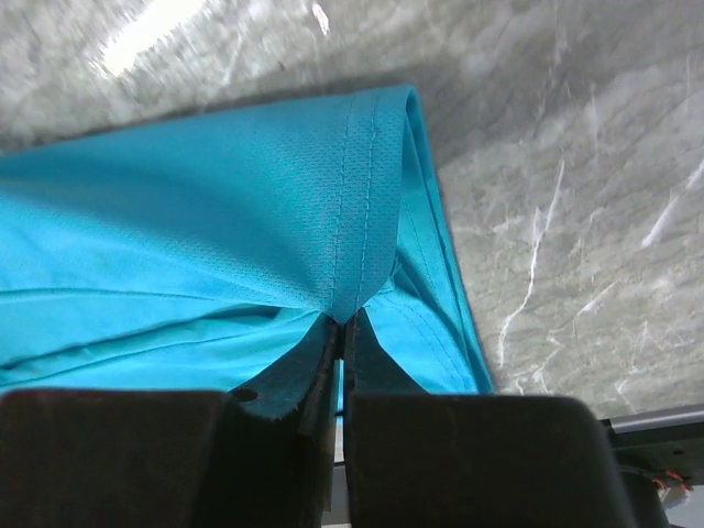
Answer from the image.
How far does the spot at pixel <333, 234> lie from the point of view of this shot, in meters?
Its depth is about 0.144 m.
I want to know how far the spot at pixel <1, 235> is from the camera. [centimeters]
19.7 cm or so.
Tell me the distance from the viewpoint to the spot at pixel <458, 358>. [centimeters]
22.8 cm.
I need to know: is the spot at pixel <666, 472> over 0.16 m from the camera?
Yes.
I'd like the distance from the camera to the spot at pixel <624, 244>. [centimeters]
18.2 cm from the camera.
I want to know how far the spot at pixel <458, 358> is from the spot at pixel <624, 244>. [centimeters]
About 9.6 cm apart.
